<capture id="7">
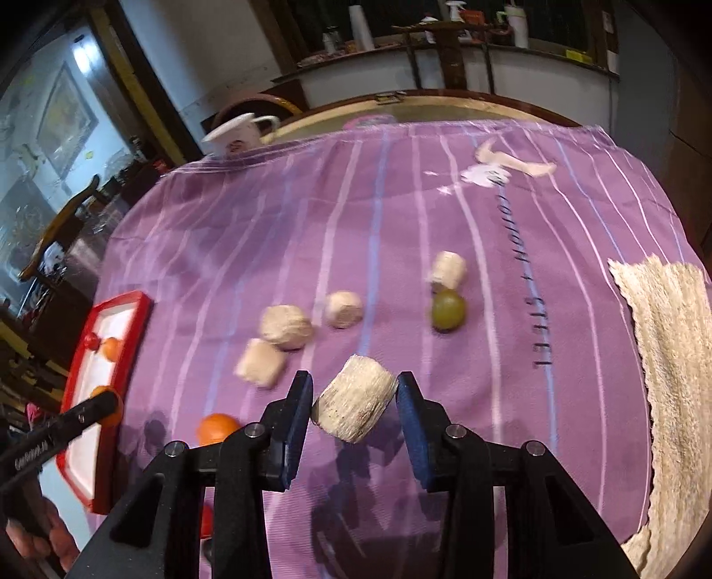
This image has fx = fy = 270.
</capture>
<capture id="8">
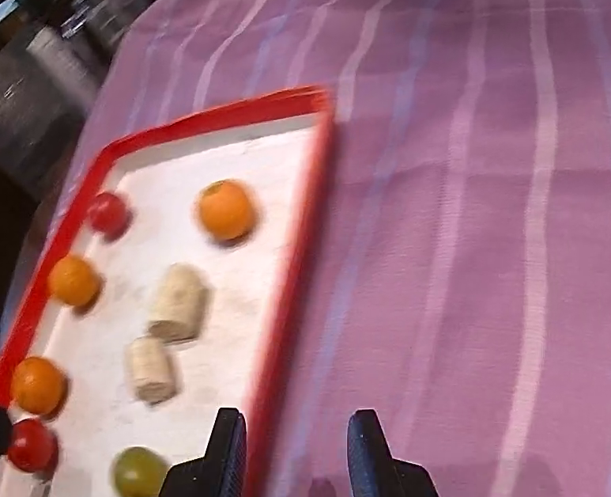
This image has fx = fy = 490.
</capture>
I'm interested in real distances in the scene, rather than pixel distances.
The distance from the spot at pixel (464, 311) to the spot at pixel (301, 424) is 8 centimetres.
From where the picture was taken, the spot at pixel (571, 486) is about 14 centimetres away.
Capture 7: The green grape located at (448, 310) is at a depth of 17 centimetres.
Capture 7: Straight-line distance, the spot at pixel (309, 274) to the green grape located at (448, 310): 12 centimetres.
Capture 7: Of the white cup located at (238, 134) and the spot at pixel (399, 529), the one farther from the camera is the white cup located at (238, 134).
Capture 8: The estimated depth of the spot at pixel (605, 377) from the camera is 15 centimetres.
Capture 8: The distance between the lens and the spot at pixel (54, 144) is 71 centimetres.
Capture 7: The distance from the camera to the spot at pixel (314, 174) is 32 centimetres.
